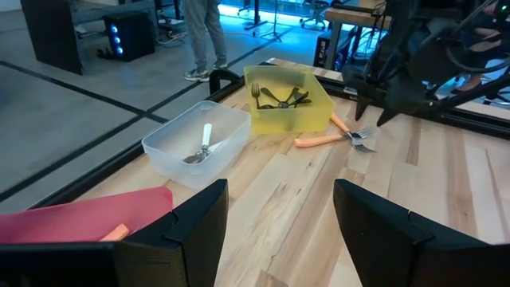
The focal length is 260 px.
- Compute the lateral displacement of the orange handle at (301, 143) from the center of the fingertips. Roughly is fine. Spell it out.
- Eight centimetres right.
- The orange handle at (301, 143) — how far ahead of the fingertips along the approach axis? Roughly is fine. Spell it out.
- Forty-two centimetres.
